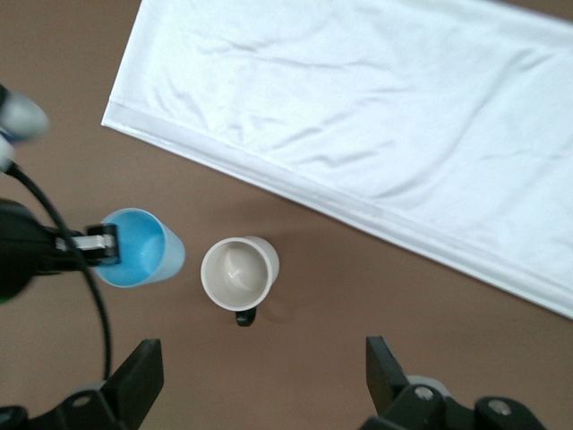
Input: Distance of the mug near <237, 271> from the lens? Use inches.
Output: 19 in
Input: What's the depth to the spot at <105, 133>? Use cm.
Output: 55 cm
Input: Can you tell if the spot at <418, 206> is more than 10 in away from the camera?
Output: Yes
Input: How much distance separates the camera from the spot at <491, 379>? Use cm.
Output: 48 cm
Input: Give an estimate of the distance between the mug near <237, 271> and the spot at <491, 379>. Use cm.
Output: 39 cm
